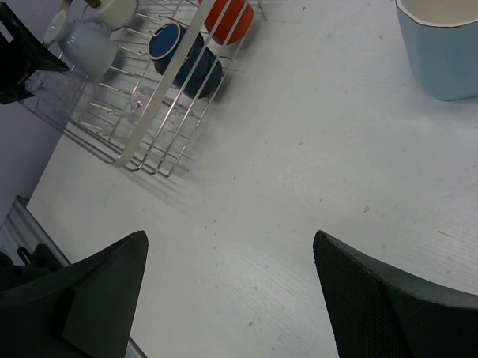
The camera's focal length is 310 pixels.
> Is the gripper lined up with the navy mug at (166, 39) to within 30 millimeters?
No.
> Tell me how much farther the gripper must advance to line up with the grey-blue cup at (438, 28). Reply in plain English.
Something like 115 millimeters.
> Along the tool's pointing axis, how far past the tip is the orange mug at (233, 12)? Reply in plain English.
326 millimeters in the pointing direction.
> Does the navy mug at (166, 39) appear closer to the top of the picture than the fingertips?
Yes.
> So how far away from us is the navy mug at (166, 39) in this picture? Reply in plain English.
350 millimeters, roughly.
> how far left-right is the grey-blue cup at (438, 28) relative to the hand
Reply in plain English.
That's 127 millimeters to the right.
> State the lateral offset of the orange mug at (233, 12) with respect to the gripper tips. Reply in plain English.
3 millimeters to the right, more or less.
